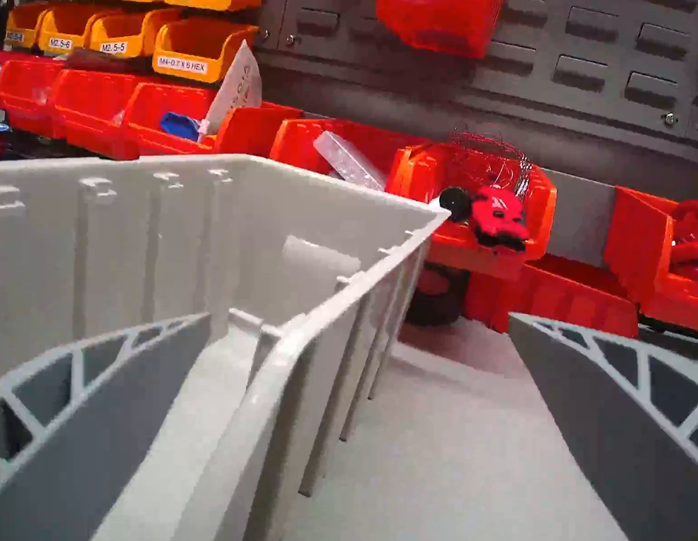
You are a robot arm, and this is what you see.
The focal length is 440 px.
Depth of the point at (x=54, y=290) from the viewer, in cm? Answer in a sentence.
The point at (x=54, y=290) lies at roughly 17.5 cm from the camera.
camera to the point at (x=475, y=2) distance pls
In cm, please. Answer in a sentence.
Along the camera's viewing axis, the point at (x=475, y=2) is 27.5 cm out.
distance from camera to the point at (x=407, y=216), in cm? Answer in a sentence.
Measured from the camera, the point at (x=407, y=216) is 26.4 cm away.
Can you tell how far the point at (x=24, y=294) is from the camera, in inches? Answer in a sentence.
The range from the camera to the point at (x=24, y=294) is 6.4 in.
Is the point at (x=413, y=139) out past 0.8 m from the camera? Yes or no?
No
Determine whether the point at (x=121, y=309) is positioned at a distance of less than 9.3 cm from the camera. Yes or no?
No
